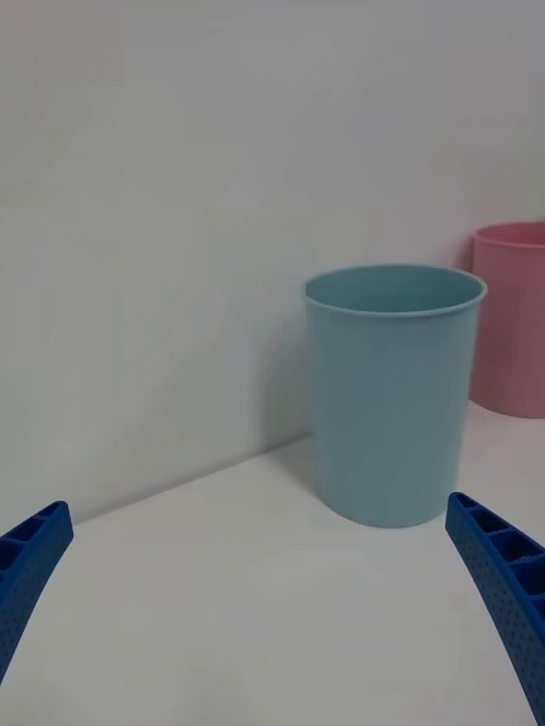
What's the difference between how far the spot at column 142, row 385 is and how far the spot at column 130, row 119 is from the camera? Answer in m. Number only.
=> 0.083
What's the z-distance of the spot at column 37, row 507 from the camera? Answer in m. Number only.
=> 0.501
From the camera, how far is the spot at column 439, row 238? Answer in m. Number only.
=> 0.650
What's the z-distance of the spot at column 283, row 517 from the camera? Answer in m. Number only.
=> 0.506
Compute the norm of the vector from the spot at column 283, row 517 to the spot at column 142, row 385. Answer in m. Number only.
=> 0.200
